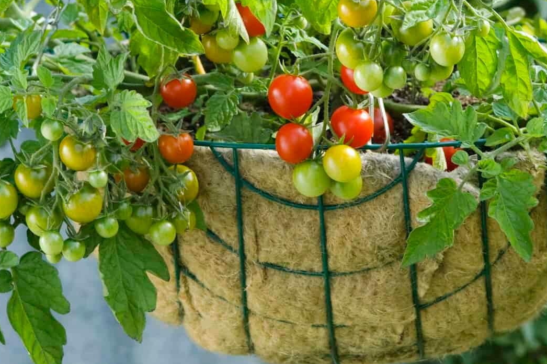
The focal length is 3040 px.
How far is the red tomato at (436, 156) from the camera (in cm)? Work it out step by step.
Edge pixels: (425, 161), (459, 148)
Real span ~ 2.7 cm
Span in the image = sqrt((459 - 425)**2 + (161 - 148)**2) = 36 px
Depth = focal length * real span / span in the image = 3040 * 2.7 / 36 = 228.0 cm
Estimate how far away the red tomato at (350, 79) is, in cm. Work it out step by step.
Edge pixels: (341, 65), (359, 95)
Real span ~ 2.5 cm
Span in the image = sqrt((359 - 341)**2 + (95 - 65)**2) = 35 px
Depth = focal length * real span / span in the image = 3040 * 2.5 / 35 = 217.1 cm
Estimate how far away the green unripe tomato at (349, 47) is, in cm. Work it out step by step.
Edge pixels: (350, 29), (350, 69)
Real span ~ 2.8 cm
Span in the image = 69 - 29 = 40 px
Depth = focal length * real span / span in the image = 3040 * 2.8 / 40 = 212.8 cm
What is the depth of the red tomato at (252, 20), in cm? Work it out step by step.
Edge pixels: (238, 2), (254, 37)
Real span ~ 2.8 cm
Span in the image = sqrt((254 - 238)**2 + (37 - 2)**2) = 38 px
Depth = focal length * real span / span in the image = 3040 * 2.8 / 38 = 224.0 cm
